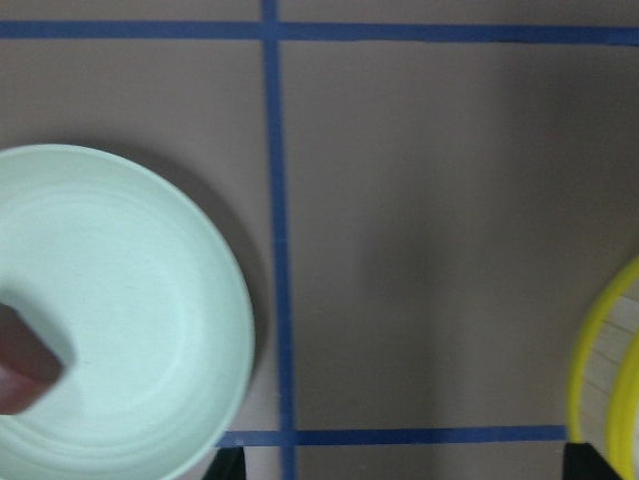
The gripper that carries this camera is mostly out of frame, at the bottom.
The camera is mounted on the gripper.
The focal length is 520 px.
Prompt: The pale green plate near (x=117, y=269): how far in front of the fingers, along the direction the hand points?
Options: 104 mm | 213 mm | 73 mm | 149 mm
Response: 149 mm

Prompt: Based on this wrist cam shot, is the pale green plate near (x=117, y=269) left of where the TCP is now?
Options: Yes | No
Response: Yes

